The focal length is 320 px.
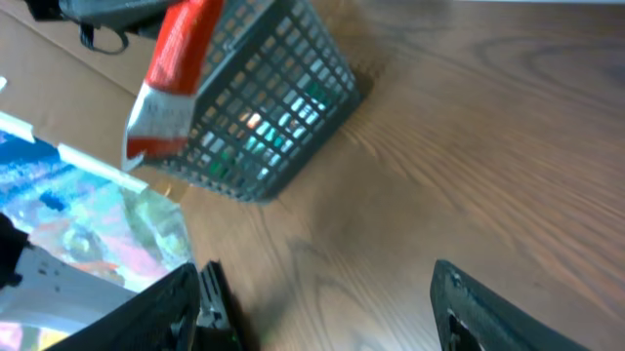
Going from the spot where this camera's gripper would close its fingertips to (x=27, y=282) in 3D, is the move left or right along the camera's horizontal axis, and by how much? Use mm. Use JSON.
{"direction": "left", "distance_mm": 276}

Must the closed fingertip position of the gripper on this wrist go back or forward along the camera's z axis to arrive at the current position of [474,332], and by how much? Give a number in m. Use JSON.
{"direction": "back", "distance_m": 0.019}

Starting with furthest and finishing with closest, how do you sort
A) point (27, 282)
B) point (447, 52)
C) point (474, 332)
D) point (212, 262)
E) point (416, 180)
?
1. point (212, 262)
2. point (447, 52)
3. point (416, 180)
4. point (27, 282)
5. point (474, 332)

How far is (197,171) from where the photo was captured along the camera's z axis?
21.77 inches

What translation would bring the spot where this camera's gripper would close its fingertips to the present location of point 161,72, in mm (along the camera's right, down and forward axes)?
(-67, -81, 49)

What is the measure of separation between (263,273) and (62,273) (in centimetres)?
32.2

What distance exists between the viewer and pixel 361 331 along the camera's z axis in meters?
0.425

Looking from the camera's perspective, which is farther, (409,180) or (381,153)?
(381,153)

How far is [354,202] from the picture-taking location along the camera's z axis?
0.541 metres

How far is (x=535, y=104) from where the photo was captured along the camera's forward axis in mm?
424

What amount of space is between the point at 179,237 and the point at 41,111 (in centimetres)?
52.1

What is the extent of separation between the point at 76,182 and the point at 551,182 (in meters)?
1.035

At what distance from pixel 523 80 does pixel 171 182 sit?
0.906m

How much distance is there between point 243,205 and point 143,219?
438 mm

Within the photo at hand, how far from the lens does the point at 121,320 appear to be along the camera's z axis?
6.2 cm

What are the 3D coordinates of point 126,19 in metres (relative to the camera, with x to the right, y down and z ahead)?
(-0.091, -0.077, 0.156)

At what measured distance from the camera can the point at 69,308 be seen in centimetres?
33.2

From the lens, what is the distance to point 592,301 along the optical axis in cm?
29.9

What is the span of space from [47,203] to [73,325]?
2.247 feet

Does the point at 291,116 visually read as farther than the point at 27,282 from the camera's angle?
Yes

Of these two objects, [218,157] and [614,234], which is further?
[218,157]

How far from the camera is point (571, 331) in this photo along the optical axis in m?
0.298

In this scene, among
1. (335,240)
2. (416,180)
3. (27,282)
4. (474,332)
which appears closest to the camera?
(474,332)

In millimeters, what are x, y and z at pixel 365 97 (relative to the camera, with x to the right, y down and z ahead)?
(116, -160, 657)

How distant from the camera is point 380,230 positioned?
482 millimetres

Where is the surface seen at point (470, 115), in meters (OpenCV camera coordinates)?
(0.245, -0.089, 0.480)

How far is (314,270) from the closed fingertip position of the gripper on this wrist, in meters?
0.447
